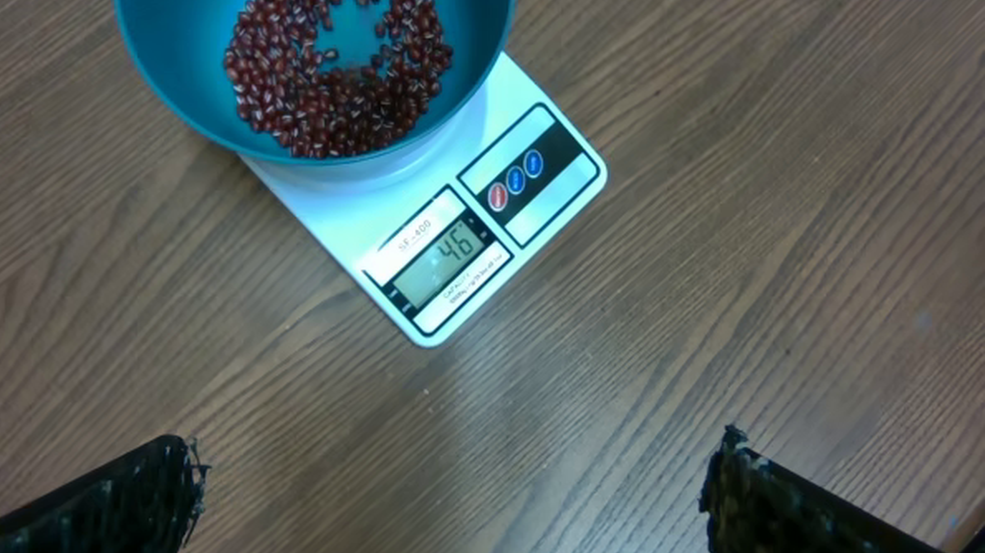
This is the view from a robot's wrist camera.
Teleop check — nudging the hand 430 mm forward, would it still be short of the blue bowl seen at column 177, row 12?
no

sideways and vertical correction to aim the gripper at the blue bowl seen at column 177, row 12?
The alignment correction needed for the blue bowl seen at column 177, row 12 in the gripper's frame is 131 mm to the left and 74 mm up.

How much does the wrist need to advance for the fingertips to be even with the white scale seen at column 434, row 226?
The white scale seen at column 434, row 226 lies ahead of the gripper tips, along the gripper axis, by 210 mm.

right shift needed to reach the white scale seen at column 434, row 226?
no

